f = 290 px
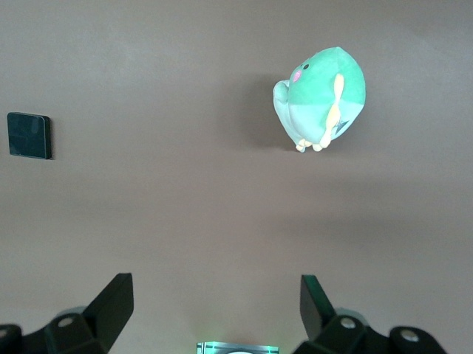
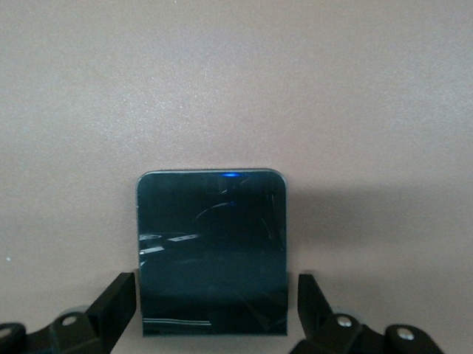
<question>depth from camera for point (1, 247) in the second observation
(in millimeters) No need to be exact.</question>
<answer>152 millimetres</answer>
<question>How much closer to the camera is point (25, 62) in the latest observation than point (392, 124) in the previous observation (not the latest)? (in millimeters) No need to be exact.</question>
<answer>393 millimetres</answer>
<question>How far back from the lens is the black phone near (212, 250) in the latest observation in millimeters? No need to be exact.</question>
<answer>139 millimetres</answer>
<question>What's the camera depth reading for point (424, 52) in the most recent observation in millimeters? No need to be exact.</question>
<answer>146 millimetres</answer>
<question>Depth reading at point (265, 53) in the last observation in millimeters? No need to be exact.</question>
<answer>147 millimetres</answer>
